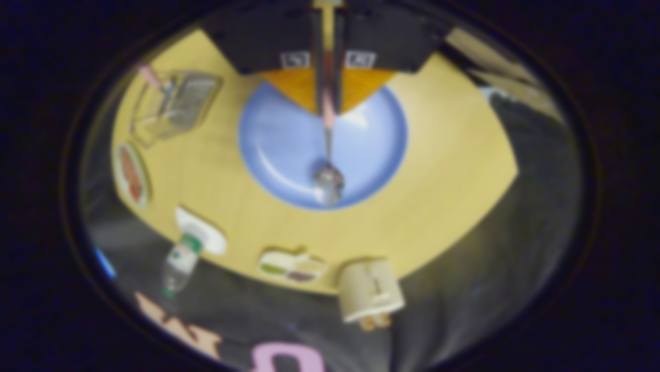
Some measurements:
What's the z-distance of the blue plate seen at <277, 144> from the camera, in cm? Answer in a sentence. The picture puts the blue plate seen at <277, 144> at a depth of 20.5 centimeters.
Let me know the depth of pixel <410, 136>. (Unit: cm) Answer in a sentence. The camera is separated from pixel <410, 136> by 21.8 centimeters.
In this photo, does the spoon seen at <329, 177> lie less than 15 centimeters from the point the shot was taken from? nope
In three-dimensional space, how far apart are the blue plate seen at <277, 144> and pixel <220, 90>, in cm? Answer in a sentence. A straight line from the blue plate seen at <277, 144> to pixel <220, 90> would be 12.7 centimeters long.
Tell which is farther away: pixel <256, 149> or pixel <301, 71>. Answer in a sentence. Comparing how far pixel <256, 149> and pixel <301, 71> are from the camera, the farther is pixel <256, 149>.
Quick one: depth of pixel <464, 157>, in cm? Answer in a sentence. The depth of pixel <464, 157> is 23.9 centimeters.
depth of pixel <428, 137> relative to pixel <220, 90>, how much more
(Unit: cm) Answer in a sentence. Relative to the camera, pixel <428, 137> is deeper than pixel <220, 90> by 5.3 centimeters.
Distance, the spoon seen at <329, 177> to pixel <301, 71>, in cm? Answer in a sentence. From the spoon seen at <329, 177> to pixel <301, 71> it is 14.4 centimeters.
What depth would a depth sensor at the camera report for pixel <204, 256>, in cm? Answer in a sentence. Relative to the camera, pixel <204, 256> sits at a depth of 37.8 centimeters.
